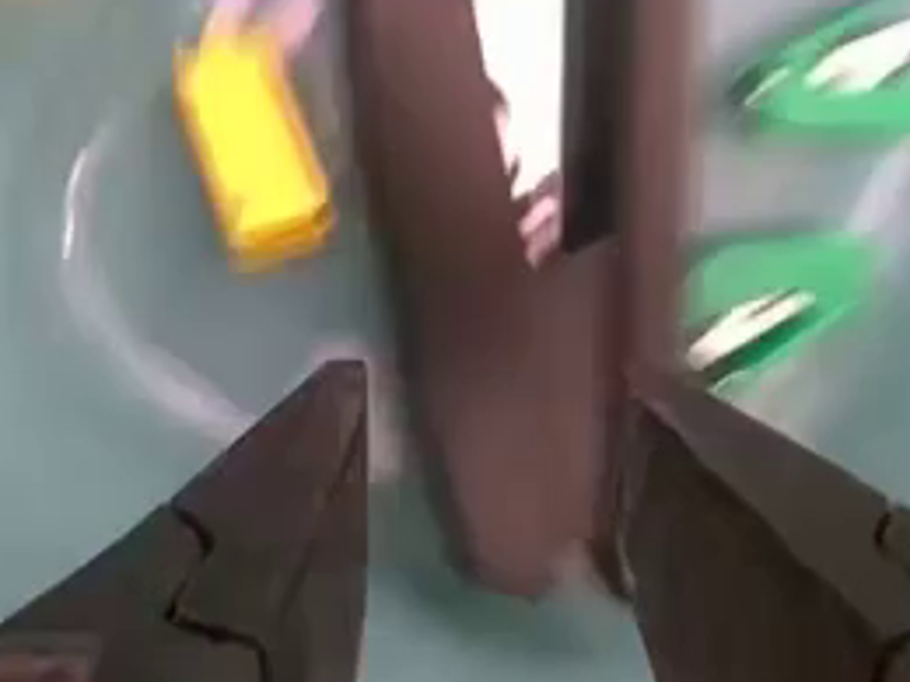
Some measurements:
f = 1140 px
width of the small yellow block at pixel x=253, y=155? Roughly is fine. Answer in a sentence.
The small yellow block at pixel x=253, y=155 measures 2 cm across.
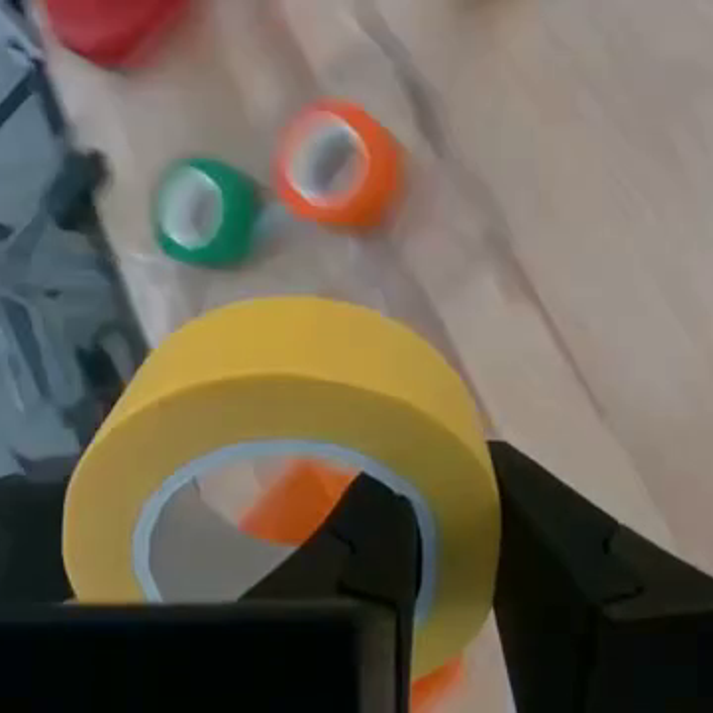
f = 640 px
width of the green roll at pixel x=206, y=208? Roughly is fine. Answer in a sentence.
The green roll at pixel x=206, y=208 measures 6 cm across.
